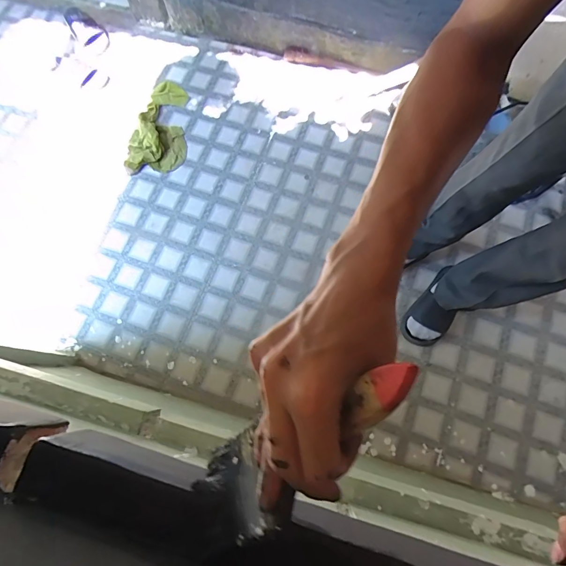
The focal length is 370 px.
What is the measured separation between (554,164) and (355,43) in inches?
40.33

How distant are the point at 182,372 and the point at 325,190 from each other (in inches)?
29.73

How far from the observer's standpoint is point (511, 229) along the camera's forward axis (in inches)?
48.14

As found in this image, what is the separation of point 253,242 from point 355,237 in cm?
98.8

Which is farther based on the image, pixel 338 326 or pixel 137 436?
pixel 137 436

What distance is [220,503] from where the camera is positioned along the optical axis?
0.254 m

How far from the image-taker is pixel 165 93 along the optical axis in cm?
135.9

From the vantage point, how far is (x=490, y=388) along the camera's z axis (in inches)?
40.96

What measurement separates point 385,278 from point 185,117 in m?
1.364

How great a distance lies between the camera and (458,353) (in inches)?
42.50

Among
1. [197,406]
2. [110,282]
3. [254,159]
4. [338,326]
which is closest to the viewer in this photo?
[338,326]

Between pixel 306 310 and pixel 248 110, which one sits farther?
pixel 248 110

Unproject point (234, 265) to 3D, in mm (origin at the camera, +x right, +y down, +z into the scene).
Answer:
(-158, -57, 1201)

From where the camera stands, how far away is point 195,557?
9.42 inches

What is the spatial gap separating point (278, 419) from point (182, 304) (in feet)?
3.330

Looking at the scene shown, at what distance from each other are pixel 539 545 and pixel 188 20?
1.769 m

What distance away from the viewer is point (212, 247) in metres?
1.216

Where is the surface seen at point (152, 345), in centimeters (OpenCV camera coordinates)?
(-40.1, 19.1, 113.1)

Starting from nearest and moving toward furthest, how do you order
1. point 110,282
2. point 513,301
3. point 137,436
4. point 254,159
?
point 137,436 → point 513,301 → point 110,282 → point 254,159

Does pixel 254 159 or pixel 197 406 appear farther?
pixel 254 159

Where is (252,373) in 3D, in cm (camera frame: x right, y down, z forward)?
(-9.0, 26.6, 108.6)

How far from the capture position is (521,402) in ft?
3.376

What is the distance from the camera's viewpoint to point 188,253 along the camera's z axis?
3.971ft
